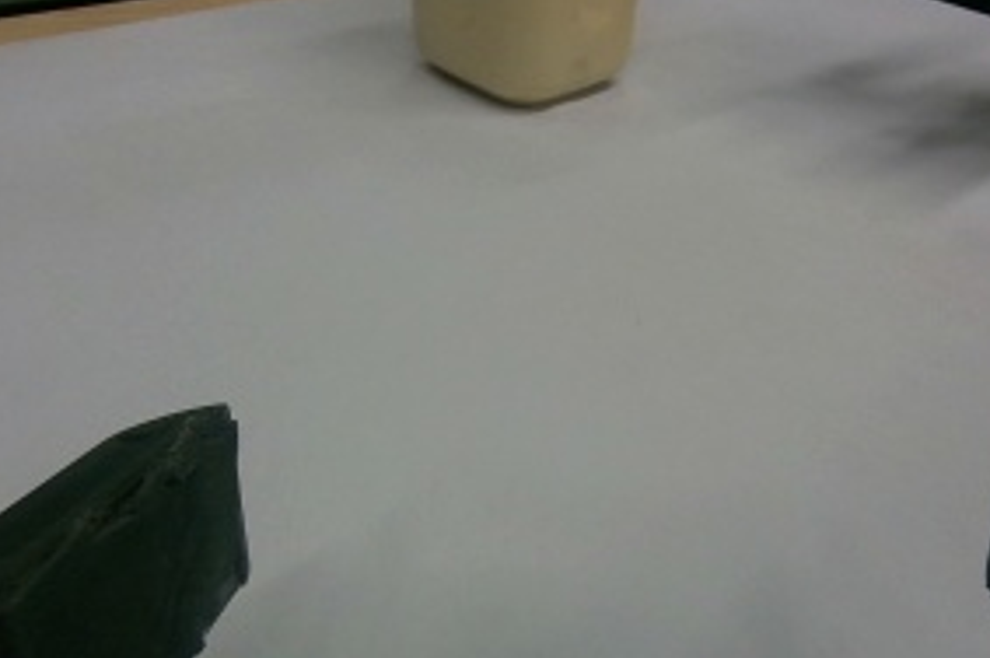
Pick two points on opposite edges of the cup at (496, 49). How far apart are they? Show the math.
Physical size ~ 9.9 cm
Edge pixels: (418, 49), (631, 49)
Size in the image = 631 - 418 = 213 px
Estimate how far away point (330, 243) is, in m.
0.250
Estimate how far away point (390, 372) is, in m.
0.208
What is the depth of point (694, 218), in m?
0.284
